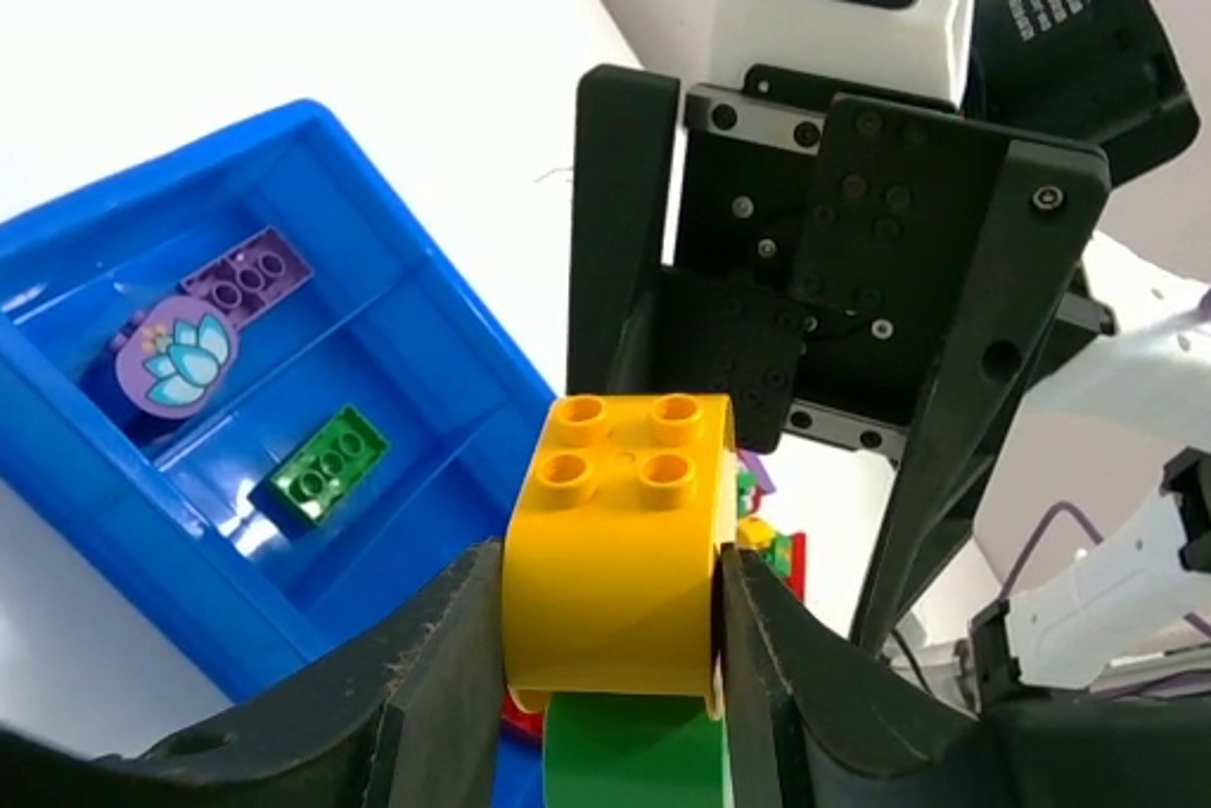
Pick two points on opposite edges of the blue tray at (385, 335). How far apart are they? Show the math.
True size ≈ 20.6 cm
Opposite edges: (56, 525), (425, 232)
Size in the image = √((425 − 56)² + (525 − 232)²) = 471 px
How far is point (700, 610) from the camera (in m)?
0.132
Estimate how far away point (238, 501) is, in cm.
42.4
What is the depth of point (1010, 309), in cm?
18.9
